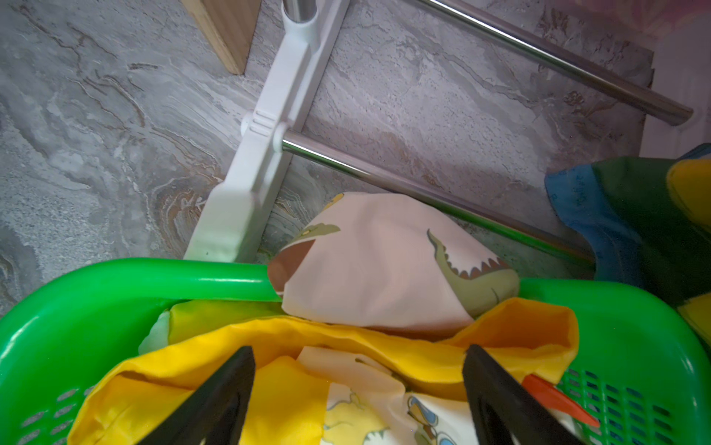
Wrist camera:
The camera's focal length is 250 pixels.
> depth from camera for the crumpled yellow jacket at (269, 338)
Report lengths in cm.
13 cm
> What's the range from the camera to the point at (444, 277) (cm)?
12 cm
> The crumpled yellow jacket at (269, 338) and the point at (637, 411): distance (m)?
0.24 m
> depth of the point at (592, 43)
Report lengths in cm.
28 cm
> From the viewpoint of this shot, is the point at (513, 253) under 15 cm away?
no
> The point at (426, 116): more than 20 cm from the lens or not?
yes
